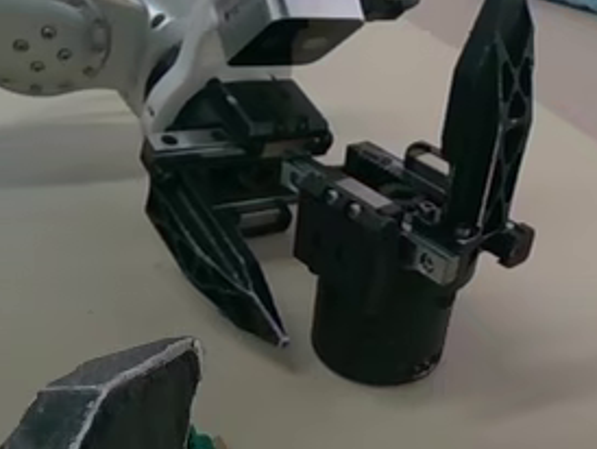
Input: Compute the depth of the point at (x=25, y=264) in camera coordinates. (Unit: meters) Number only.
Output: 0.326
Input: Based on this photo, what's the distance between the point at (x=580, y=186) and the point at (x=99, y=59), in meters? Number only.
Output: 0.240
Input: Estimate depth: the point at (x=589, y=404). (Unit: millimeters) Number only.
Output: 282
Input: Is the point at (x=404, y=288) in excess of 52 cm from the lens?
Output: No.
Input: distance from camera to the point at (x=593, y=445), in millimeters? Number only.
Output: 264
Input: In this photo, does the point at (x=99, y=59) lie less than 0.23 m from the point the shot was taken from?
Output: No.
